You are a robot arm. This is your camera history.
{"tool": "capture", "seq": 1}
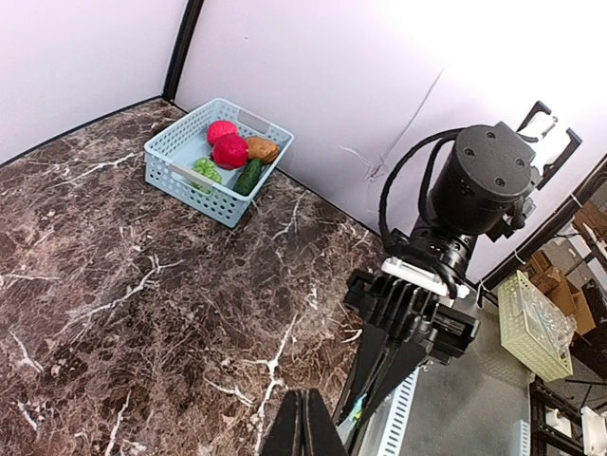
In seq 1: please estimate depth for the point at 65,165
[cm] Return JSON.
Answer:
{"result_cm": 49.4}
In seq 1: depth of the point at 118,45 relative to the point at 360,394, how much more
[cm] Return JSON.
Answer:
{"result_cm": 35.8}
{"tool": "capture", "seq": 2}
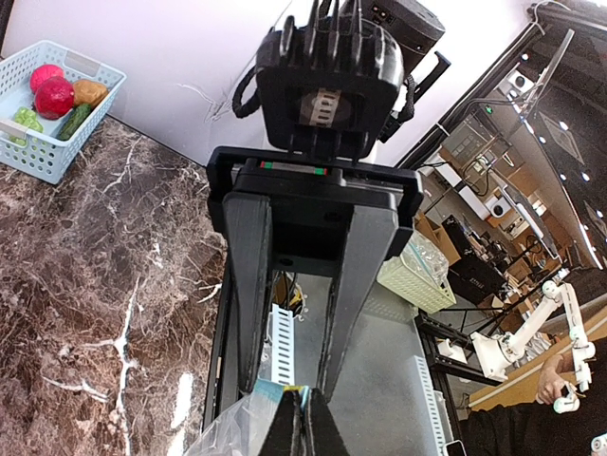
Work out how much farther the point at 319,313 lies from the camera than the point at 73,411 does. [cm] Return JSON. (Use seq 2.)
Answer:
{"result_cm": 32.8}
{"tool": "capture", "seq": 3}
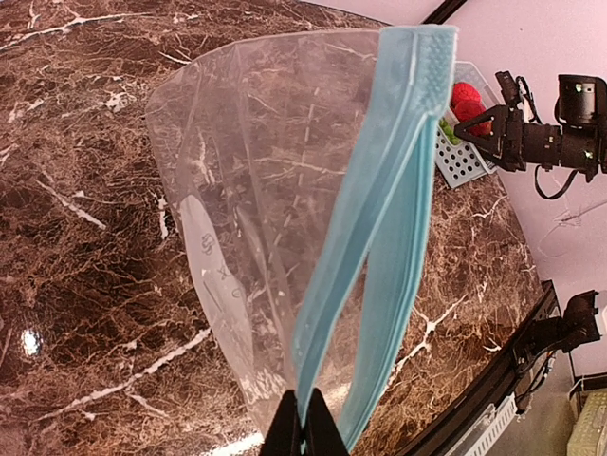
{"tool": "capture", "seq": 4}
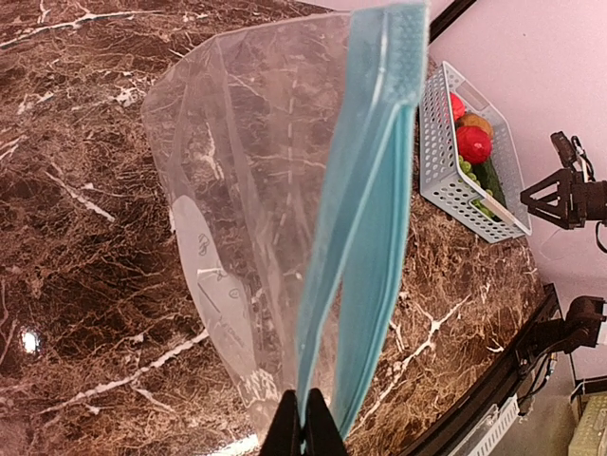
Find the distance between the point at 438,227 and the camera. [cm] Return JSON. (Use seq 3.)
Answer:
{"result_cm": 44.5}
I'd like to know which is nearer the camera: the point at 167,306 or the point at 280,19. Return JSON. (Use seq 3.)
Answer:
{"result": "point at 167,306"}
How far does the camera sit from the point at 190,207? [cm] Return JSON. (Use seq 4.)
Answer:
{"result_cm": 28.3}
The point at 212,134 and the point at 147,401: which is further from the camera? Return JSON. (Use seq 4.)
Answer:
{"result": "point at 212,134"}
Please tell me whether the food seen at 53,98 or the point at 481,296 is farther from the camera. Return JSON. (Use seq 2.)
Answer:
{"result": "point at 481,296"}
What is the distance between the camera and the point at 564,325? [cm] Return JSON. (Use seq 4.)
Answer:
{"result_cm": 40.6}
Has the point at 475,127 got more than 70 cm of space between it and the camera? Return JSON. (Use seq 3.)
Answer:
{"result": false}
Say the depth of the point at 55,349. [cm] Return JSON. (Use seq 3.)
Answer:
{"result_cm": 19.6}
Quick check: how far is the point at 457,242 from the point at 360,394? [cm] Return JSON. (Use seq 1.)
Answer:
{"result_cm": 13.3}
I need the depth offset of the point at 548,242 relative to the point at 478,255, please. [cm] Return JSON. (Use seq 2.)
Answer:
{"result_cm": -273.4}
